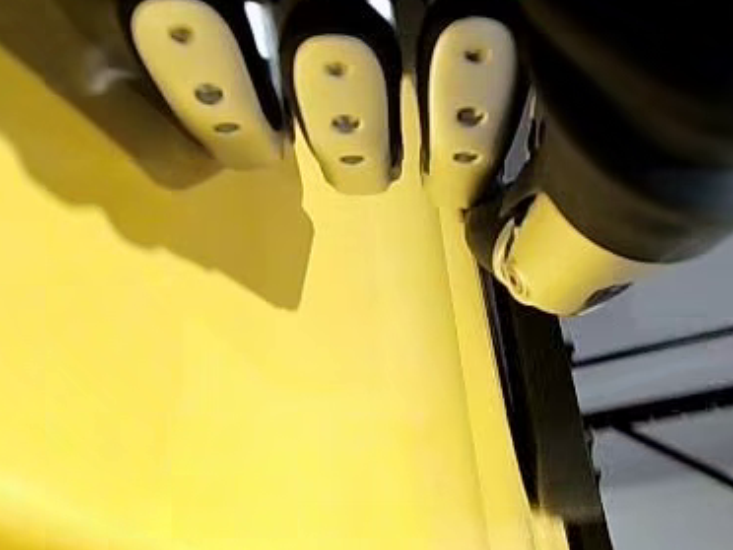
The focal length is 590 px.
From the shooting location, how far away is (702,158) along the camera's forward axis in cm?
6.1

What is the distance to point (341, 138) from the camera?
0.102m

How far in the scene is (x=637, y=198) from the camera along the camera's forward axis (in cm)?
6.9

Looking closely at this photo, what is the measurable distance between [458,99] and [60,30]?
6.5cm

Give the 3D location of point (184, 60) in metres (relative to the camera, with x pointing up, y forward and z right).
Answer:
(0.033, 0.096, -0.028)

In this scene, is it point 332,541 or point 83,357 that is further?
point 332,541

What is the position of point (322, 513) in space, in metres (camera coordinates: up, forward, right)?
(-0.047, 0.118, -0.008)

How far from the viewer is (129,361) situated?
8.1 cm

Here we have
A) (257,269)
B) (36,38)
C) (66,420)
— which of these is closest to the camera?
(66,420)

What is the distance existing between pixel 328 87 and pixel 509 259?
0.133 feet

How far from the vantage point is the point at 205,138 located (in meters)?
0.108

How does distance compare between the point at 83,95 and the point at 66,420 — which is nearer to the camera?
the point at 66,420

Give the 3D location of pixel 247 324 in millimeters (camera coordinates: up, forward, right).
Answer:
(-9, 109, -21)

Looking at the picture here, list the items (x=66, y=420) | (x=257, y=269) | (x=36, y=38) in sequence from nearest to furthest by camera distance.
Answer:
(x=66, y=420)
(x=36, y=38)
(x=257, y=269)

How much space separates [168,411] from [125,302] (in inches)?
0.63

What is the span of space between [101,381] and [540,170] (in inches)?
2.50

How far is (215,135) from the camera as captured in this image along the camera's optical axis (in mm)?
107

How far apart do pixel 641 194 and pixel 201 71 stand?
0.070m

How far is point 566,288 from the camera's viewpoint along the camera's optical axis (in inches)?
3.74

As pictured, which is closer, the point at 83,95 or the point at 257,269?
the point at 83,95

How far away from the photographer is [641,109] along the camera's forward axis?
0.061 metres

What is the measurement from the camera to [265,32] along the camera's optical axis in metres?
0.099

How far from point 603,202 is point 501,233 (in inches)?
1.04
